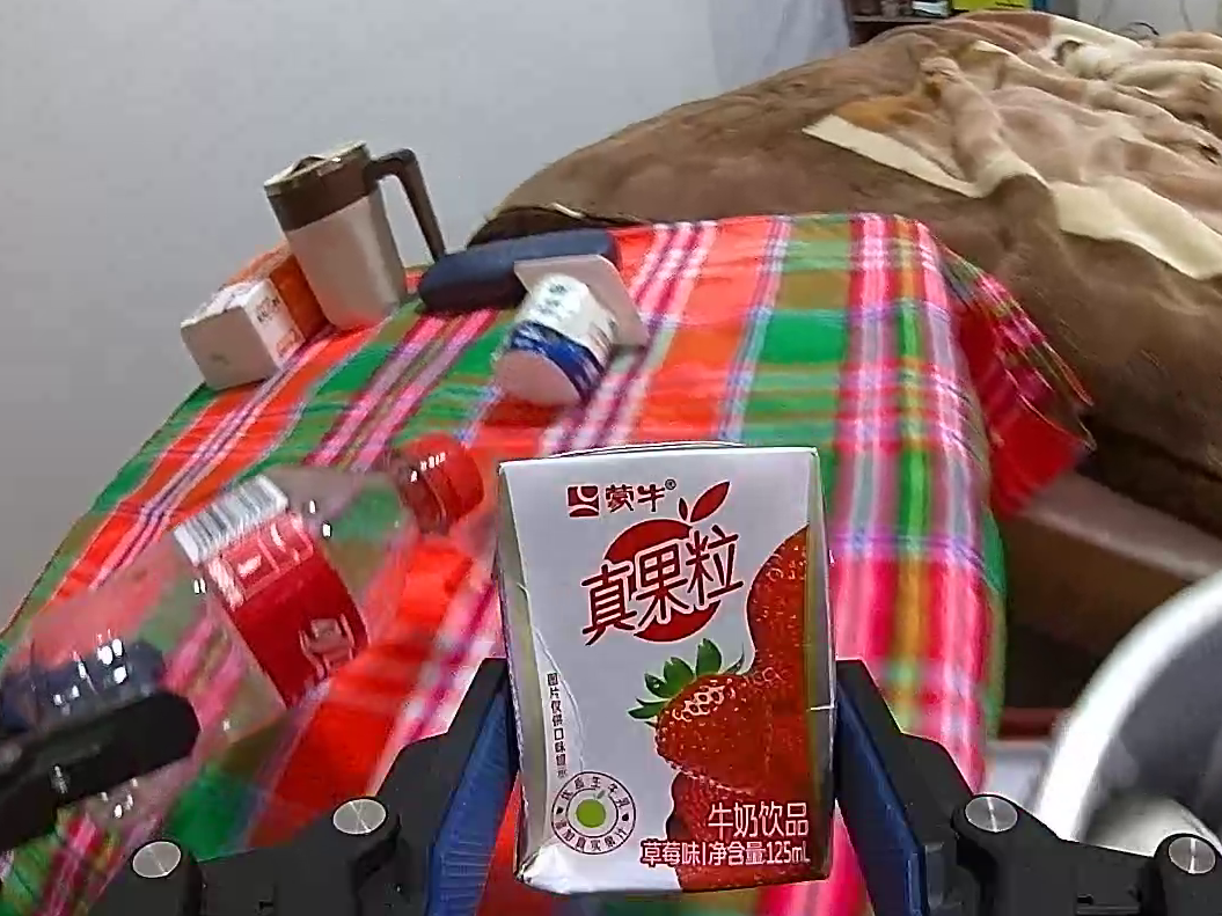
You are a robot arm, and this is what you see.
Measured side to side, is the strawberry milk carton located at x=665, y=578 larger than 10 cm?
no
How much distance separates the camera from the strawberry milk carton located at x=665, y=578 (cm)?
10.5
